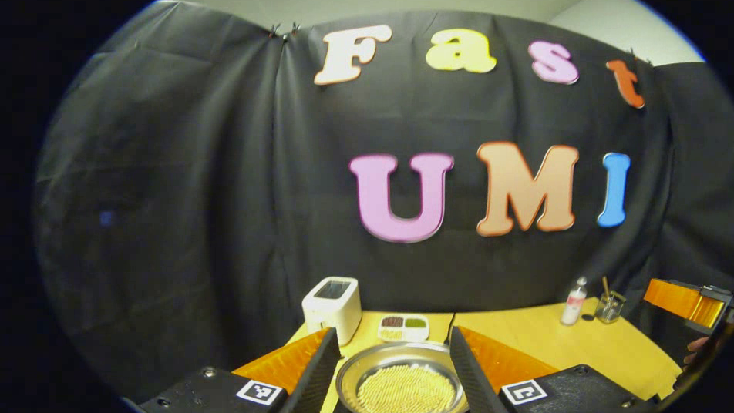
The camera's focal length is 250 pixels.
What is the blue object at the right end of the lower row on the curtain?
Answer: It is a blue letter I.
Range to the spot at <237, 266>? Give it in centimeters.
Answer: 68.2 cm.
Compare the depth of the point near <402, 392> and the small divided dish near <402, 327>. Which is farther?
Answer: The small divided dish.
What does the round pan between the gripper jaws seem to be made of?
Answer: Shiny metal
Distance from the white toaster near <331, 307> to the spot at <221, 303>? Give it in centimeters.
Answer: 36.3 cm.
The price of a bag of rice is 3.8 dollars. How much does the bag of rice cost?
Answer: The bag of rice costs 3.8 dollars.
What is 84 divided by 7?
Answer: 12
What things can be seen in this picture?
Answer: There are colourful letters on a black curtain, a white toaster, a small divided dish, a round pan of pale yellow bits, a bottle and a clear container on a table, plus gripper jaws.
